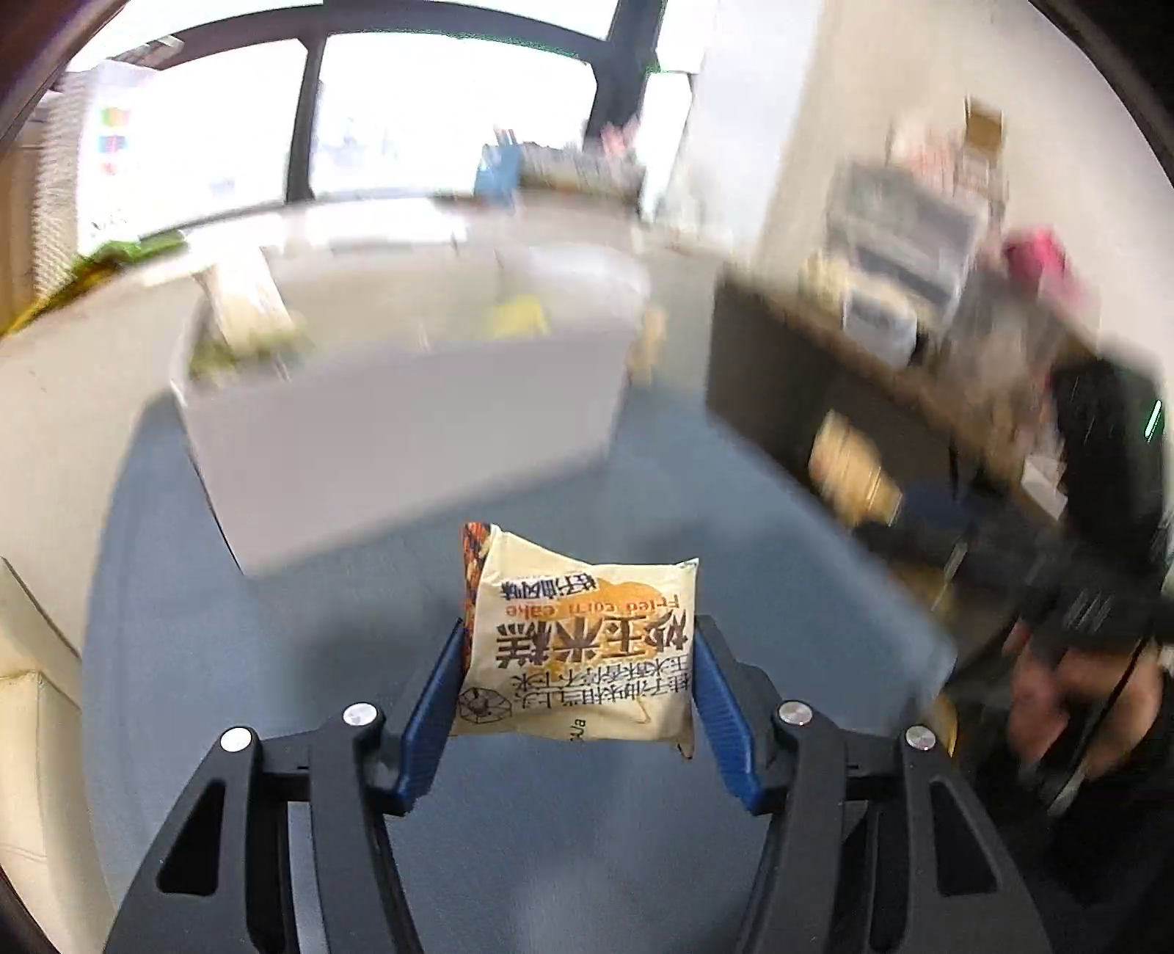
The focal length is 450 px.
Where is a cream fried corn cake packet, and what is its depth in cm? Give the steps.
Location: (577, 650)
Endpoints: (469, 629), (692, 649)
Apparent span = √((692 − 469)² + (649 − 629)²) = 224 px
Real span ≈ 6.0 cm
Distance from the camera = focal length × real span / apparent span = 450 × 6.0 / 224 = 12.1 cm
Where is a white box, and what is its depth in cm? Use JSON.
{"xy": [376, 432], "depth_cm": 22.1}
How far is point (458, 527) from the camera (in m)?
0.290
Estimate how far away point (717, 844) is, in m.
0.166
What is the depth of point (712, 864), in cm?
15.8
